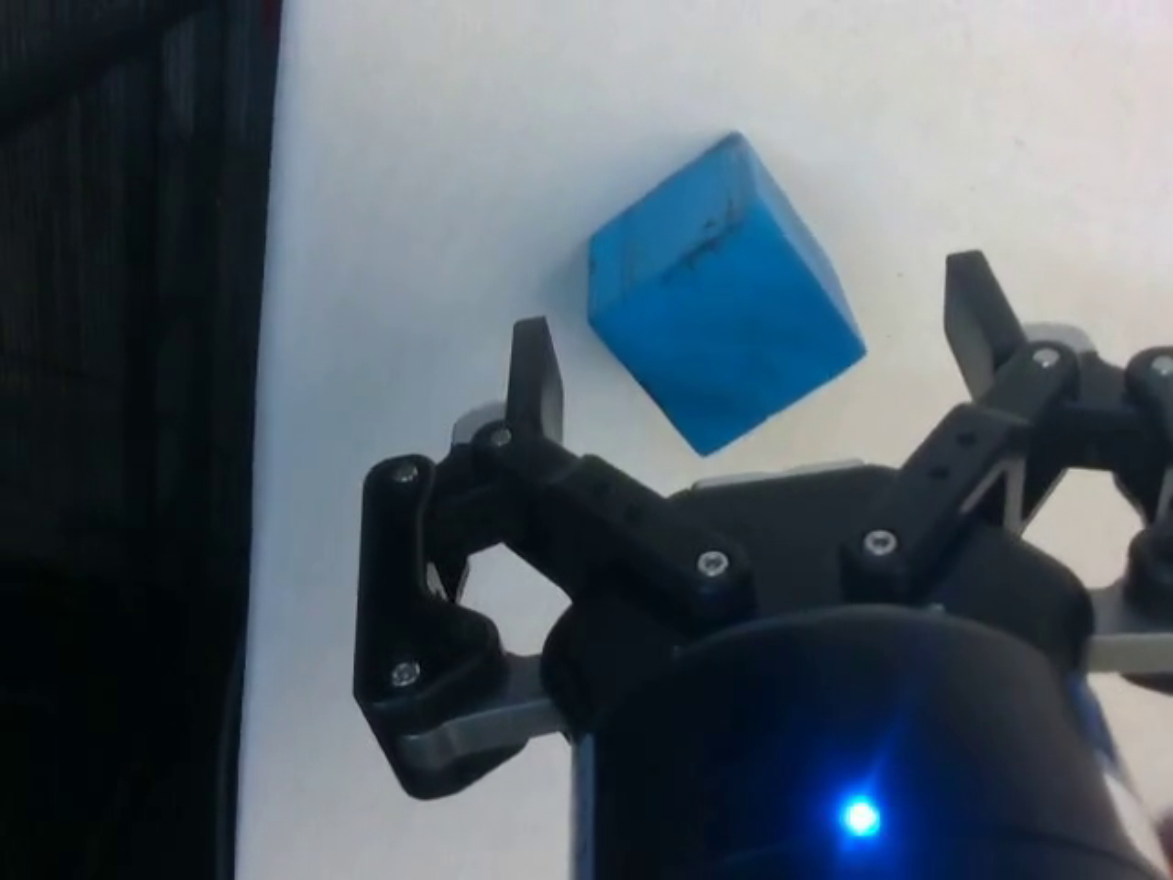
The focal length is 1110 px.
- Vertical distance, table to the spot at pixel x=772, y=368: 5.5 centimeters.
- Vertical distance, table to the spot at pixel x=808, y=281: 5.6 centimeters.
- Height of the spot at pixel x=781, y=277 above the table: 5.5 centimeters.
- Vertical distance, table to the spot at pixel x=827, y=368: 5.6 centimeters.
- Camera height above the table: 29.3 centimeters.
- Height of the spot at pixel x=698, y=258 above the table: 5.4 centimeters.
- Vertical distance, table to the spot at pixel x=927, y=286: 0.0 centimeters.
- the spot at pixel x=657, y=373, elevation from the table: 5.4 centimeters.
